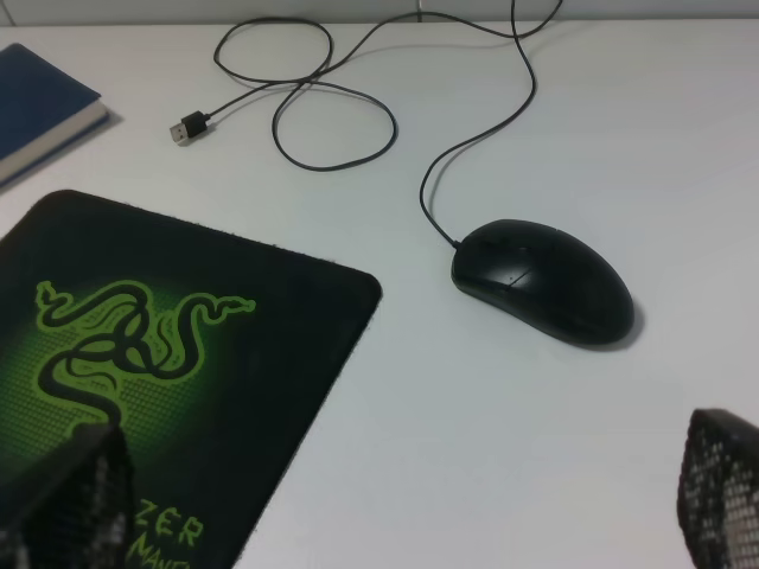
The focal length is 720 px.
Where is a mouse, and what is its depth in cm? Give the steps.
Location: (525, 267)
Edges: (466, 238), (633, 322)
Size in the image = sqrt((633 - 466)**2 + (322 - 238)**2) = 187 px
Physical size ~ 11.0 cm
Depth = focal length * physical size / size in the image = 720 * 11.0 / 187 = 42.4 cm
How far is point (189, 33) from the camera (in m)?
0.67
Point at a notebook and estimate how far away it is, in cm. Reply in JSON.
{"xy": [49, 109], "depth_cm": 58.7}
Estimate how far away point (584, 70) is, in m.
0.58
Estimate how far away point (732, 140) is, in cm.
51.9
